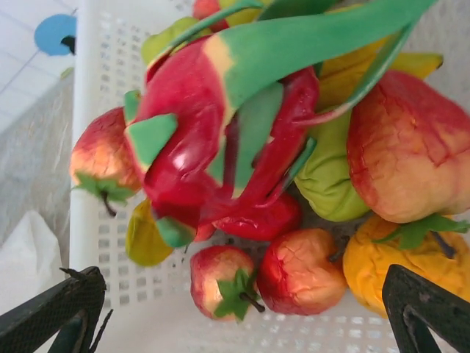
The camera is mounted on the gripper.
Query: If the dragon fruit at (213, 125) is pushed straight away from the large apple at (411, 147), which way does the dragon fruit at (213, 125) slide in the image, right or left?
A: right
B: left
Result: B
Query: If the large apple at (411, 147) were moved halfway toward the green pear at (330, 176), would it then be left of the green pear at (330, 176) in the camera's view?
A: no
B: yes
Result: A
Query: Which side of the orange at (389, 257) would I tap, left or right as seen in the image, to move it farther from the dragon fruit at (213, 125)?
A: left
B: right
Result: A
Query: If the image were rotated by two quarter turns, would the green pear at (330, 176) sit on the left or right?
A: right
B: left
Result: B
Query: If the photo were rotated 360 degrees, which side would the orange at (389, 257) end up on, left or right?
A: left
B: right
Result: B
